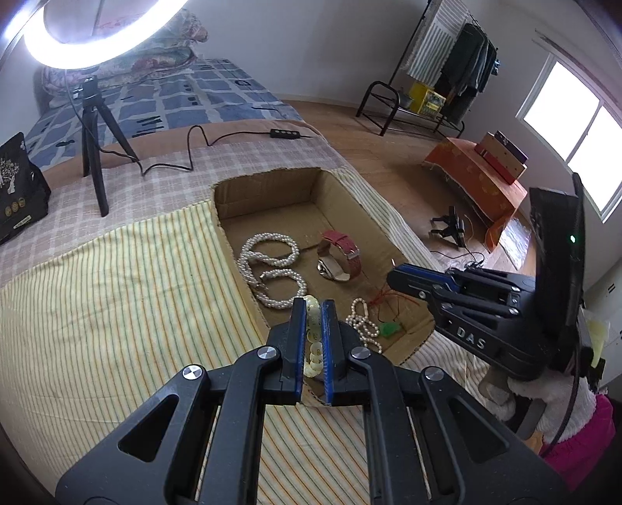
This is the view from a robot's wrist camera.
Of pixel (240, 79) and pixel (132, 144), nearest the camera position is pixel (132, 144).
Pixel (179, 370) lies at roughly 17.9 cm from the camera.
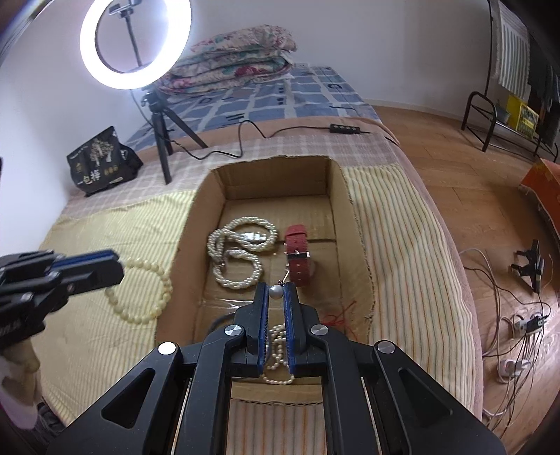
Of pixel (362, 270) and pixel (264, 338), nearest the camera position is pixel (264, 338).
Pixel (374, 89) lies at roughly 122.0 cm from the camera.
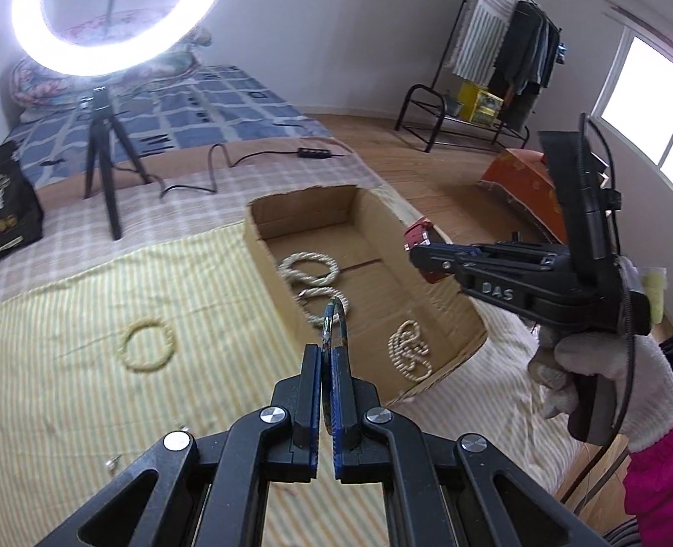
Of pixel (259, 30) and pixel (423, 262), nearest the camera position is pixel (423, 262).
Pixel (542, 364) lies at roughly 16.1 cm from the camera.
